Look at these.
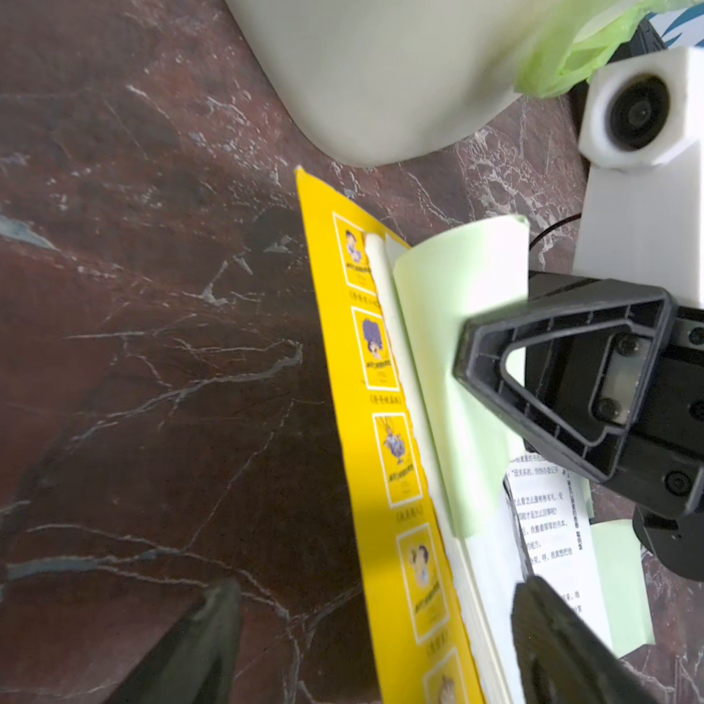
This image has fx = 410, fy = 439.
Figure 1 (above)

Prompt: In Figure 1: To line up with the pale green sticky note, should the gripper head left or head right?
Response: right

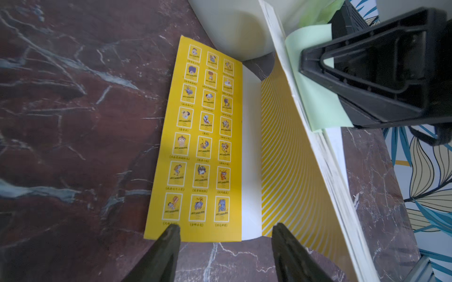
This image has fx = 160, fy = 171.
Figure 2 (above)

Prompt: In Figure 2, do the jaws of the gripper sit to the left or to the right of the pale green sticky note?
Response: left

